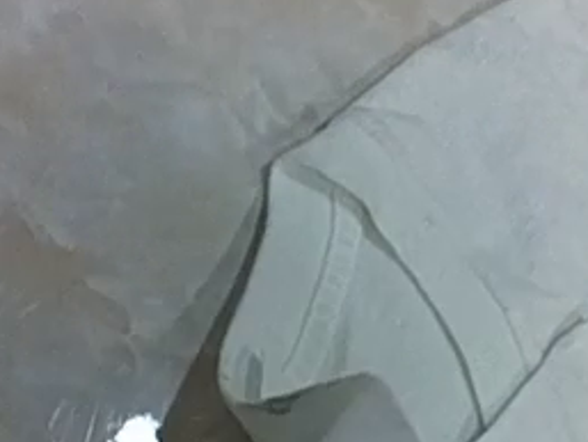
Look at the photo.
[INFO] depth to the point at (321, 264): 21.6 centimetres.
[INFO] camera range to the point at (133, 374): 18.6 centimetres.
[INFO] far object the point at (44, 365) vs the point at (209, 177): The point at (209, 177).
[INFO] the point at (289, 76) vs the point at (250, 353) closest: The point at (250, 353).
